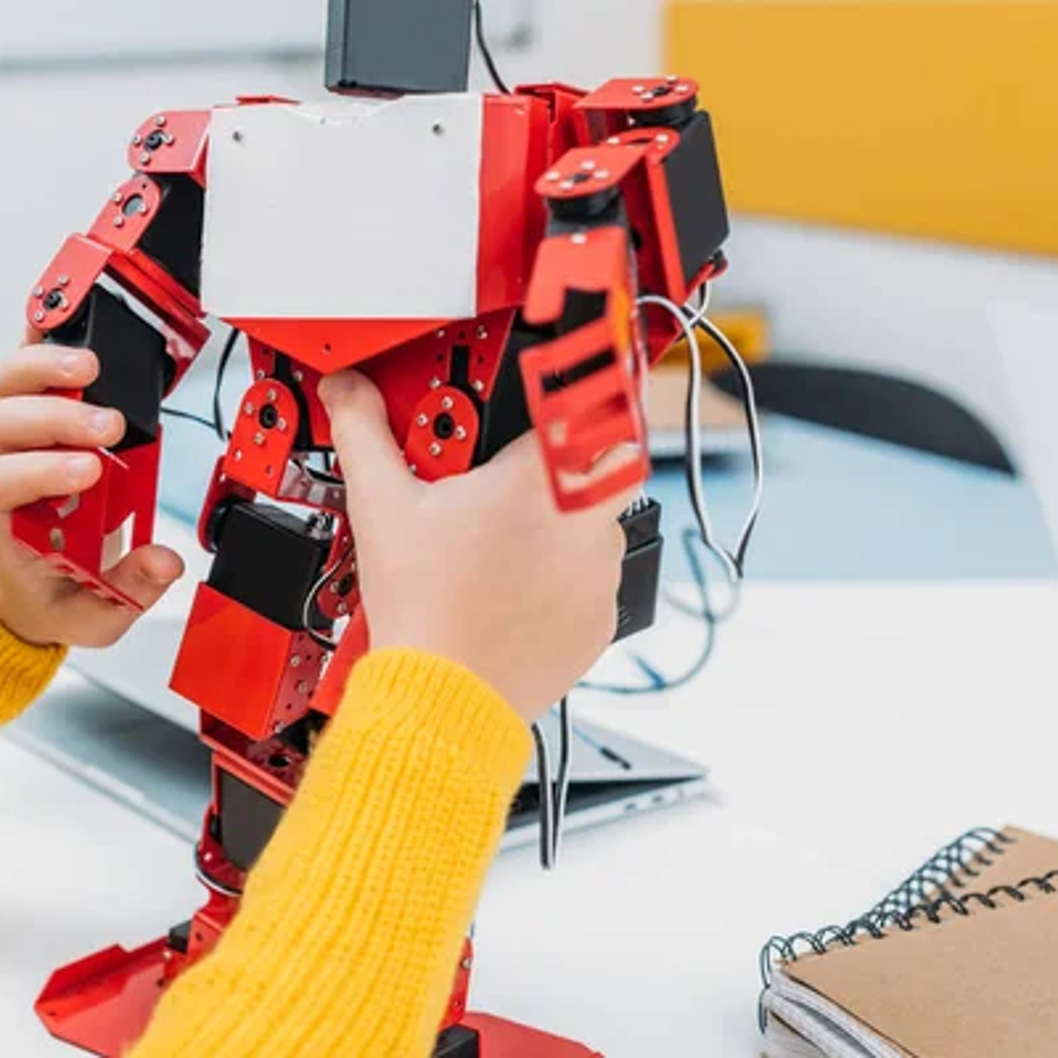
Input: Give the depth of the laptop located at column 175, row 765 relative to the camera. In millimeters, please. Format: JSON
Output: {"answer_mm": 1196}
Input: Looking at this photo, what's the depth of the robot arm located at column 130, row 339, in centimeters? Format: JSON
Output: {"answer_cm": 98.7}
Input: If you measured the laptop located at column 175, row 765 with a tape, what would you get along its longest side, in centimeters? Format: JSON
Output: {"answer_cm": 30.7}
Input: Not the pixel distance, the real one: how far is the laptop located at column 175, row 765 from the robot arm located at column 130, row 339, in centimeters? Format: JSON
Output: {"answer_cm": 27.5}
